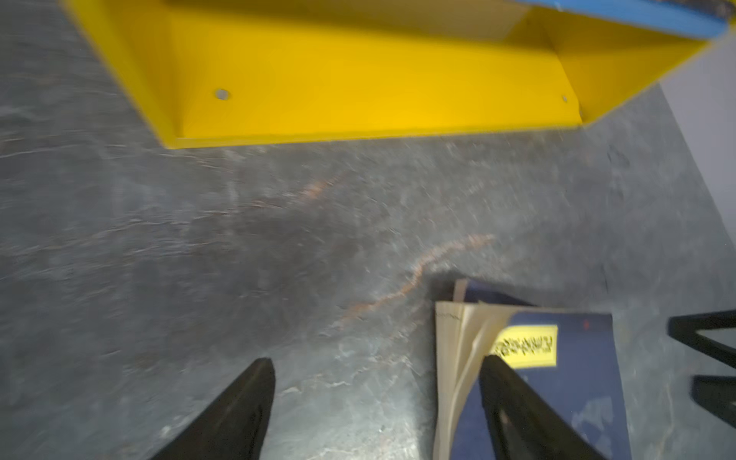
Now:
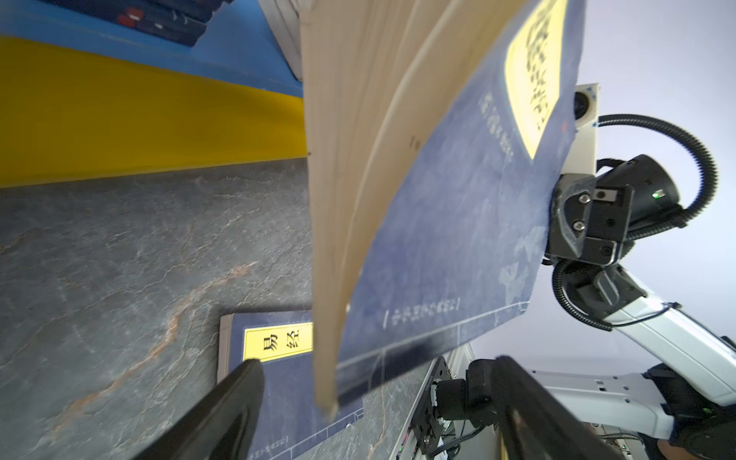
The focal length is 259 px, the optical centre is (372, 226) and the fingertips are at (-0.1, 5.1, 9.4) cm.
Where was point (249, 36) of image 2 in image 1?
out of view
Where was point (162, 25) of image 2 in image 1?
out of view
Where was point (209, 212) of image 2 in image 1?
[455, 175]
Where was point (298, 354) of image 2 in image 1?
[538, 366]
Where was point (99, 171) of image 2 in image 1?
[377, 132]
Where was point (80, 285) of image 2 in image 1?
[366, 217]
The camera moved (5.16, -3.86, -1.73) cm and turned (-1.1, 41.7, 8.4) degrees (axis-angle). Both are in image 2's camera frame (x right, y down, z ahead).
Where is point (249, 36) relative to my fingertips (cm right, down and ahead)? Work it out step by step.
Same point in image 1: out of view, so can't triangulate
Depth by eye ≈ 20.6 cm
Right of the camera ≈ -9.9 cm
Down from the camera ≈ -14.2 cm
From the fingertips = (right, down, depth) − fingertips = (-9.9, -14.2, 20.6) − (-0.1, 5.1, 9.4) = (-9.8, -19.3, 11.2) cm
Would closing now pinch that exact spot? no
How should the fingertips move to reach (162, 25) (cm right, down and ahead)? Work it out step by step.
Same point in image 1: out of view, so can't triangulate
Depth by eye ≈ 13.4 cm
Right of the camera ≈ -11.0 cm
Down from the camera ≈ -9.8 cm
From the fingertips = (right, down, depth) − fingertips = (-11.0, -9.8, 13.4) − (-0.1, 5.1, 9.4) = (-10.9, -14.9, 4.0) cm
Would closing now pinch that exact spot? no
